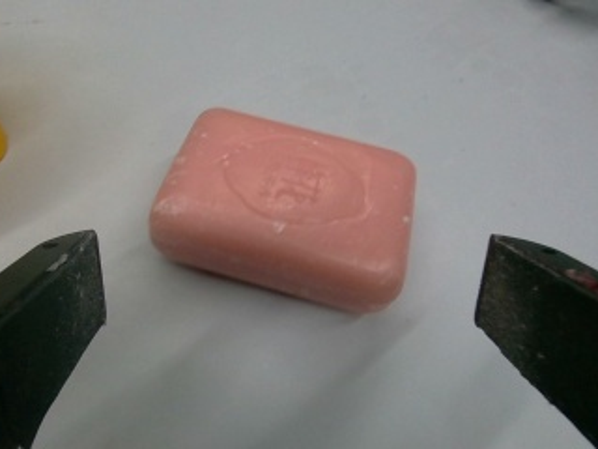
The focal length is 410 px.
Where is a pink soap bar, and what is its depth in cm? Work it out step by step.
Position in the image: (283, 208)
Opposite edges: (165, 179), (408, 240)
Size in the image = √((408 − 165)² + (240 − 179)²) = 251 px
Actual size ≈ 7.3 cm
Depth = focal length × actual size / size in the image = 410 × 7.3 / 251 = 11.9 cm
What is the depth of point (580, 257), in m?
0.148
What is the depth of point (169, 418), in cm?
11.2
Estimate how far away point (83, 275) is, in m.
0.080
